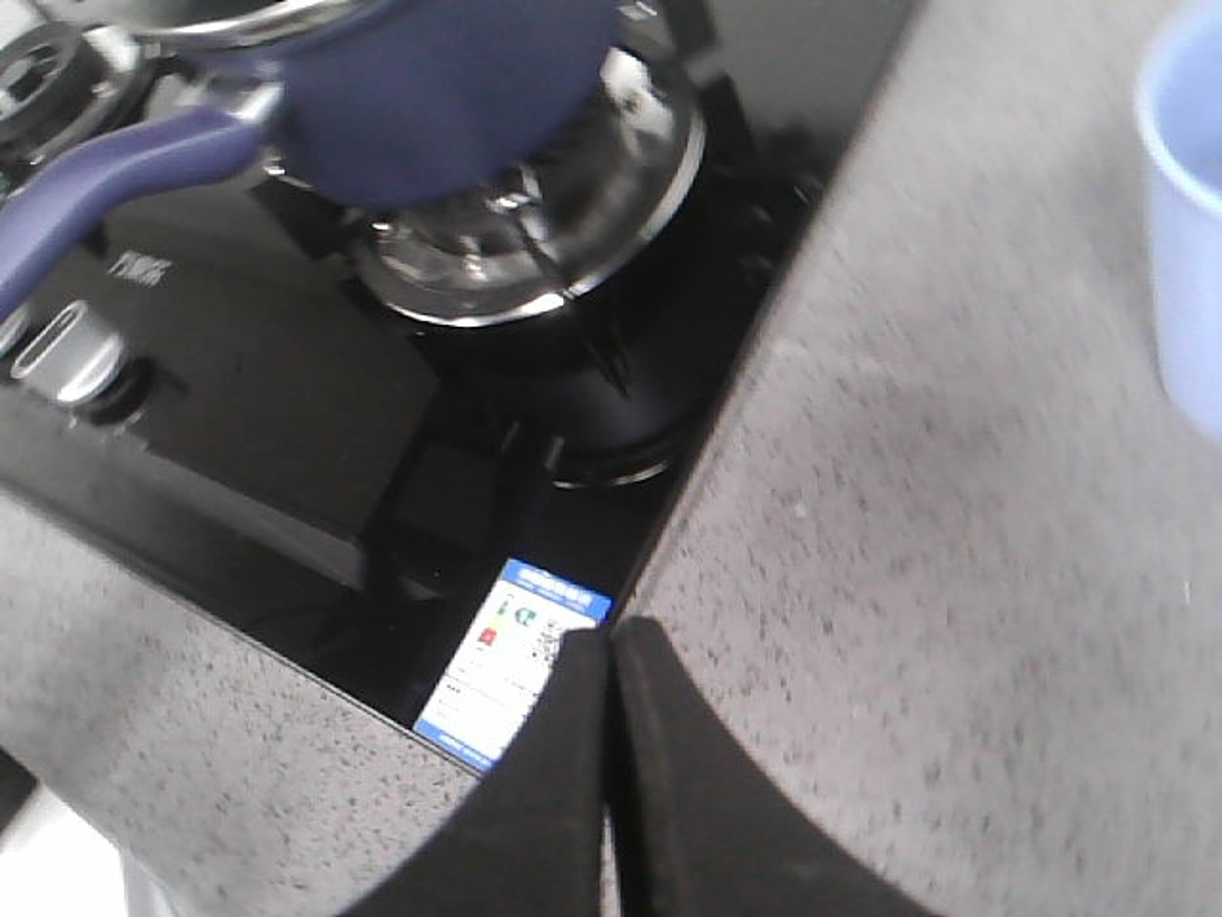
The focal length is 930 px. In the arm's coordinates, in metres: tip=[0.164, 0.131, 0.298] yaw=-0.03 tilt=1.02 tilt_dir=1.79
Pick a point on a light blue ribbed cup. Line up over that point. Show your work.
Light blue ribbed cup: pixel (1180, 75)
Where the gripper would land: (871, 901)
Gap right in the image ≈ 0.118 m
Gap up in the image ≈ 0.153 m
Image right, in the arm's axes = (cos(yaw), sin(yaw)) = (cos(-0.03), sin(-0.03)) = (1.000, -0.030)
Image up, in the arm's axes = (-sin(yaw), cos(yaw)) = (0.030, 1.000)
Move = gap right · image right + gap up · image up = 0.118 · (1.000, -0.030) + 0.153 · (0.030, 1.000) = (0.123, 0.149) m
Target = tip + move = (0.164, 0.131) + (0.123, 0.149) = (0.287, 0.280) m
Length of the move = √(0.123² + 0.149²) = 0.193 m
Lined up to begin with (within 0.02 m)? 0.193 ≥ 0.02, so no
